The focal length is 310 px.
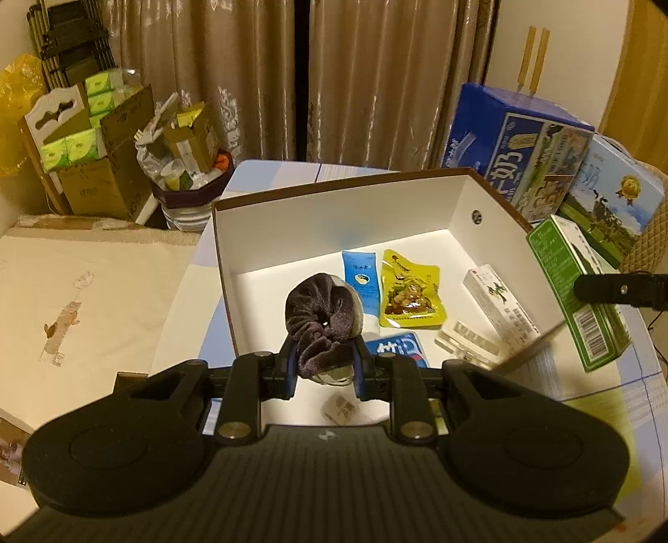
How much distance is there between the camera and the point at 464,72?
1038 mm

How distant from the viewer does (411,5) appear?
0.937 m

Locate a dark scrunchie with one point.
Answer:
[319,321]

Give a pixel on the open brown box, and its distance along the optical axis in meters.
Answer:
(334,217), 0.375 meters

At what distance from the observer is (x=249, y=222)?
0.335 metres

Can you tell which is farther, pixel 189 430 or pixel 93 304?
pixel 93 304

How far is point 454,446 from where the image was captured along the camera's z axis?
2.05 inches

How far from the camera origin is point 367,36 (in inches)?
41.93

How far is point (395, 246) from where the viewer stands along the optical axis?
1.441 ft

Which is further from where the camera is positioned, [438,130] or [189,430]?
[438,130]

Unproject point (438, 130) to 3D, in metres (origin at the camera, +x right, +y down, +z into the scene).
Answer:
(0.525, -0.634, 1.303)

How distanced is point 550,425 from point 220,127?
173.6 cm

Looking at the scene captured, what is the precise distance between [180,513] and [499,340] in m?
0.390

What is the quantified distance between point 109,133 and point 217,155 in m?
0.419

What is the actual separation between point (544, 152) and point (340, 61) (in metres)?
1.106

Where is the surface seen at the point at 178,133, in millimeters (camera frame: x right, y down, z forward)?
(-463, -410, 833)

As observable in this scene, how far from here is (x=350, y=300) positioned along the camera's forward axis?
0.143 meters

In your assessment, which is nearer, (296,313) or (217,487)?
(217,487)

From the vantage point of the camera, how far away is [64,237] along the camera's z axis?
2.665 feet
